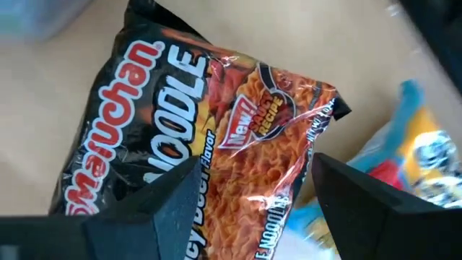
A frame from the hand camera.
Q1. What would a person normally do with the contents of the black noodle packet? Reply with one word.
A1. Eat

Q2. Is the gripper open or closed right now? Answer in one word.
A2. Open

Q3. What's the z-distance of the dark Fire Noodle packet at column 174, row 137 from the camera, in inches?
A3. 4 in

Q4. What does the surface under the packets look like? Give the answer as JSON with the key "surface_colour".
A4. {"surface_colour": "beige"}

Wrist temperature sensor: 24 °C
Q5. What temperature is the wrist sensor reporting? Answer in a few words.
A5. 24 °C

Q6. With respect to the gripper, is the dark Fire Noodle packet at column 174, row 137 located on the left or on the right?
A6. Left

